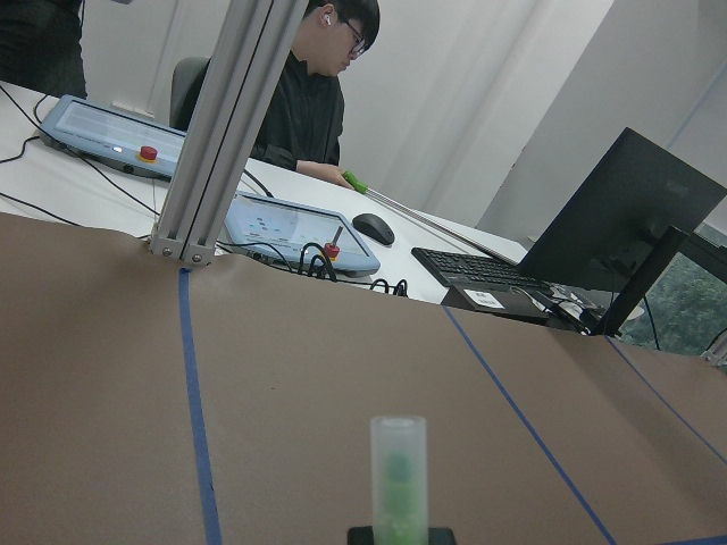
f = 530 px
> Under 300 mm from the camera, the surface at (416, 451)? Reply YES or NO.
YES
> Need the camera-distance difference: the surface at (719, 434) minus the surface at (402, 442). Use mm. Roughly is fine. Digits only.
726
> Can you tell me whether the surface at (652, 187) or the surface at (468, 274) is closer to the camera?
surface at (652, 187)
> For this image, determine the depth of the surface at (712, 417). Use mm. Roughly is fine. Digits only.
918
> Please report the distance between the lens and the surface at (462, 97). Use mm. Roughly is fine. Digits only.
2607
> So how far is the surface at (652, 187) from the surface at (712, 417) (mm)? Roughly is fine. Digits only.
434
